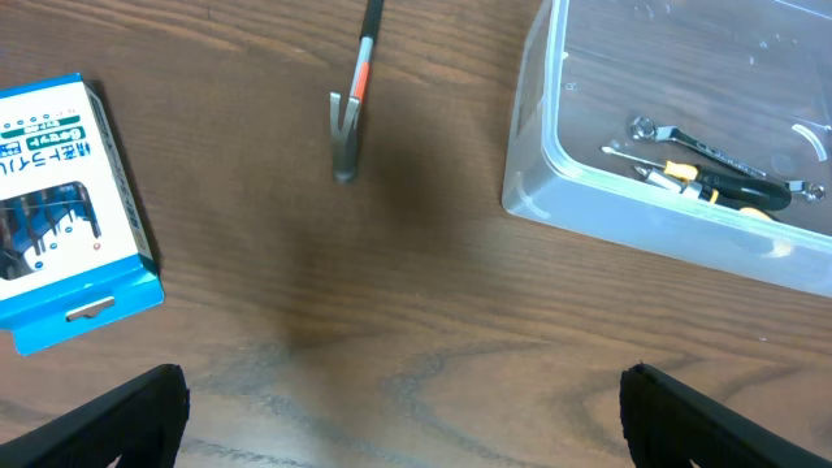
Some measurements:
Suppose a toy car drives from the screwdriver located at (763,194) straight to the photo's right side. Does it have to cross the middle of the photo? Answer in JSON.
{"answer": "no"}
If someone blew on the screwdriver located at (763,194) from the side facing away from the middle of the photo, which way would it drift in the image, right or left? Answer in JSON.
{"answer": "left"}
